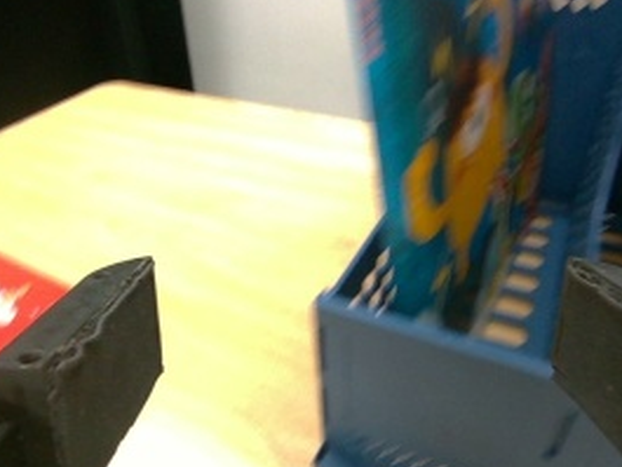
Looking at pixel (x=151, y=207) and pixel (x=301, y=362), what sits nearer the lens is pixel (x=301, y=362).
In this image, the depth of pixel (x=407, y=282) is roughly 18 centimetres.
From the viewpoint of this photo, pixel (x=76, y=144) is 50 centimetres away.
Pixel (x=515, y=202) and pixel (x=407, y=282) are 15 centimetres apart.
